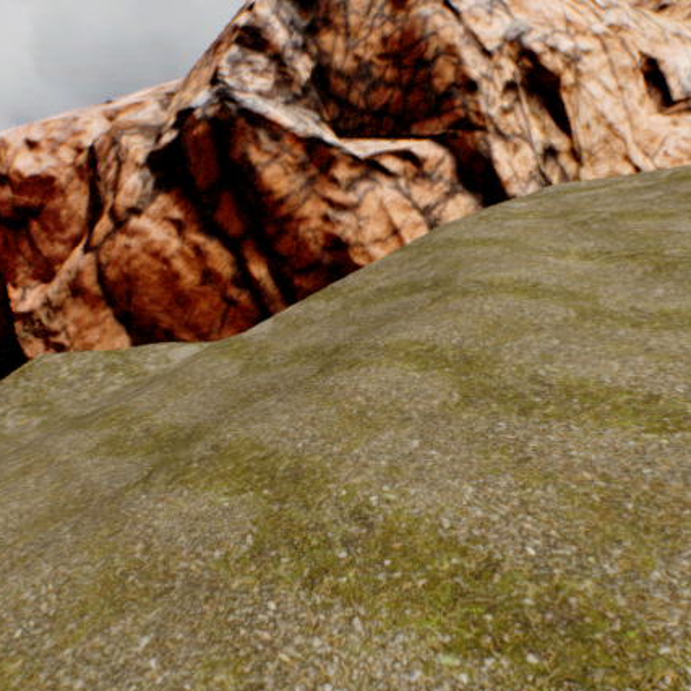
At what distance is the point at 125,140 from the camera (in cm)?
2277

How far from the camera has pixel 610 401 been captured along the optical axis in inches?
218

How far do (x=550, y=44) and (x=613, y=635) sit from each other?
23884mm

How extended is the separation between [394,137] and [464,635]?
20.2 meters

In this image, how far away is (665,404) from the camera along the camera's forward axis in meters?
5.26

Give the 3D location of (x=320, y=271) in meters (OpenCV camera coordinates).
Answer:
(-0.92, -2.63, 19.80)

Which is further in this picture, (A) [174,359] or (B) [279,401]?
(A) [174,359]

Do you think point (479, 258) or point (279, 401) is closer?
point (279, 401)

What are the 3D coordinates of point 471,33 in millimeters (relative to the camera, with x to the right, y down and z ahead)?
(4732, -11509, 20733)

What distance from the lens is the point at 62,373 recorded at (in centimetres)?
2085

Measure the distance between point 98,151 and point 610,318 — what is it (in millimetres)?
23030

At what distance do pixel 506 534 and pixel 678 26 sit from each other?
117 ft

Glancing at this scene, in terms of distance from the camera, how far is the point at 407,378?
707cm

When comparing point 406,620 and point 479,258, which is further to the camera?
point 479,258

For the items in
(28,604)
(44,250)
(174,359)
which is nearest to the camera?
(28,604)

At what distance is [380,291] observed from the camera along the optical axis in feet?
42.3

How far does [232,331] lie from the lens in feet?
69.2

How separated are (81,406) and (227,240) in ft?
26.7

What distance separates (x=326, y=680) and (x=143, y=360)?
19365 mm

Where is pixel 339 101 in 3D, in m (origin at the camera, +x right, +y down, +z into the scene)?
(-0.20, -9.69, 22.21)

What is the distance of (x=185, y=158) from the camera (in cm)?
2109

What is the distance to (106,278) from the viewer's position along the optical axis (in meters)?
22.2

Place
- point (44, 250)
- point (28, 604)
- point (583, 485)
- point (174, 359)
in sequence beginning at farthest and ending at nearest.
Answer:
1. point (44, 250)
2. point (174, 359)
3. point (28, 604)
4. point (583, 485)
